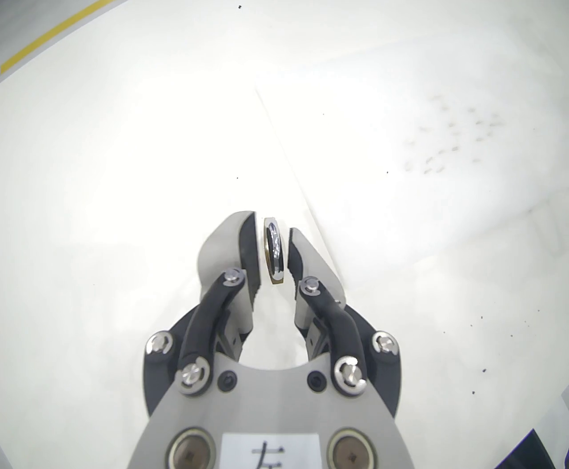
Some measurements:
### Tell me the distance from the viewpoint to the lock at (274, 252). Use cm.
11.4

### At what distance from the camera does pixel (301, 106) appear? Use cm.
18.7

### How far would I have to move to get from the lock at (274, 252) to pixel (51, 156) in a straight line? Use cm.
22.7

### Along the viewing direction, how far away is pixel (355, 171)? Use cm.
17.9

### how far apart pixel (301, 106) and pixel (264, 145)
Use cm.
5.1

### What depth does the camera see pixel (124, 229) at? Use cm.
17.0

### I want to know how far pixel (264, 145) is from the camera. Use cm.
18.1

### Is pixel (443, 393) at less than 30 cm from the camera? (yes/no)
yes

